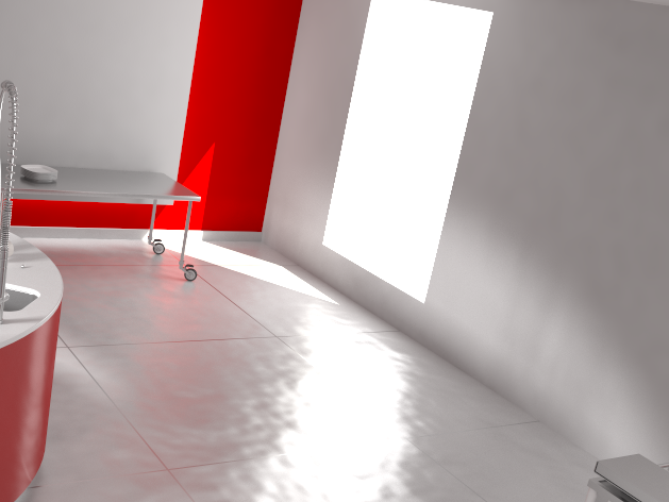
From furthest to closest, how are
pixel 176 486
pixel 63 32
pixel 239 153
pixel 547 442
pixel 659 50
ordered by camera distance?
pixel 239 153
pixel 63 32
pixel 547 442
pixel 659 50
pixel 176 486

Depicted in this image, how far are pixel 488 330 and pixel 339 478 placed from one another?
2022 millimetres

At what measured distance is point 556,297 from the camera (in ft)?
19.5

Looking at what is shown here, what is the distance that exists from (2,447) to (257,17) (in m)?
5.34

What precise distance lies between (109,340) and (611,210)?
125 inches

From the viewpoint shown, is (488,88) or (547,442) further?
(488,88)

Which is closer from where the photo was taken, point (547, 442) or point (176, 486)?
point (176, 486)

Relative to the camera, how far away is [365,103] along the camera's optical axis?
7.84 metres

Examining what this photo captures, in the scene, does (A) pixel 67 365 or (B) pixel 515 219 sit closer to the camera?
(A) pixel 67 365

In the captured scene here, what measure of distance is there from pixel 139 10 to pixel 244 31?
113 centimetres

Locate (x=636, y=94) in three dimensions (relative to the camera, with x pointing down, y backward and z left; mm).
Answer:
(-895, -5489, -1727)

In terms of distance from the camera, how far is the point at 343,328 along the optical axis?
7015mm

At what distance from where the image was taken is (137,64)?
7.38 m

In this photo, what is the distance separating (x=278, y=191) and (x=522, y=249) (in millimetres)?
3076

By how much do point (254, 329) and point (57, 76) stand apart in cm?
243

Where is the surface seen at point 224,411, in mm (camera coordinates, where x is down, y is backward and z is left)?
(905, -5282, 619)

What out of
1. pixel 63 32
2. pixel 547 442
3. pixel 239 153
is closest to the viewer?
pixel 547 442

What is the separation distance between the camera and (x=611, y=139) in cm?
563

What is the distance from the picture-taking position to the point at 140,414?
16.5 ft

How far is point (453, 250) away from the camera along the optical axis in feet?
22.1

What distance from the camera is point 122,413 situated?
501 centimetres

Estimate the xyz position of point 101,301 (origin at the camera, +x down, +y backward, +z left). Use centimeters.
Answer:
(35, -656, 163)

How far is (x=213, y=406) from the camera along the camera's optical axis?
5.30 meters
